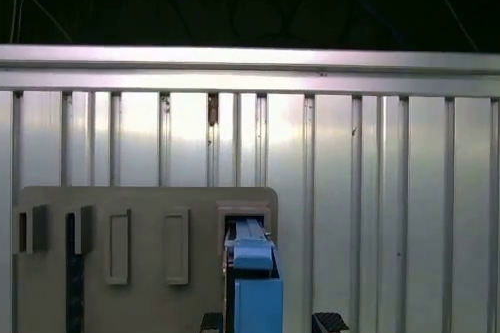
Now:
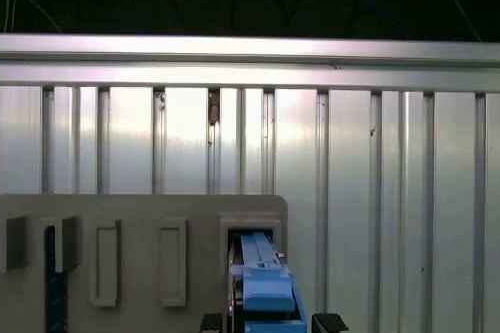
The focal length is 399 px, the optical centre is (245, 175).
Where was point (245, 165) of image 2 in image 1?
[240, 161]
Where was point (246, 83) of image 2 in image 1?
[241, 88]
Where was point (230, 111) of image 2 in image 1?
[227, 113]
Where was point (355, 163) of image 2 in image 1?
[338, 160]
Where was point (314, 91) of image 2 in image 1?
[302, 96]
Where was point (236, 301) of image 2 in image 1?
[228, 264]
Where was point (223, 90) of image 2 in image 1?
[221, 95]
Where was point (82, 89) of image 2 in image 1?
[97, 94]
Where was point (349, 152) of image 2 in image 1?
[333, 150]
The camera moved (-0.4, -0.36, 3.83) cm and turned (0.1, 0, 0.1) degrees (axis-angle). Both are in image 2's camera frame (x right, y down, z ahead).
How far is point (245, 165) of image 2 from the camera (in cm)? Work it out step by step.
Match in image 1: (240, 161)
Lens distortion: small
Corrected for the turn = (240, 161) rotated by (-0.1, 0, -0.1) degrees = (240, 162)
Shift in x = 240 − 245 = -5 px, too small to triangulate
Depth ≈ 29.1 cm
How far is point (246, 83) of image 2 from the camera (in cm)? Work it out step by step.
Match in image 1: (241, 88)
Lens distortion: small
Corrected for the turn = (241, 88) rotated by (-0.1, 0, -0.1) degrees = (241, 89)
Shift in y = 89 − 83 = 6 px, too small to triangulate
Depth ≈ 28.9 cm
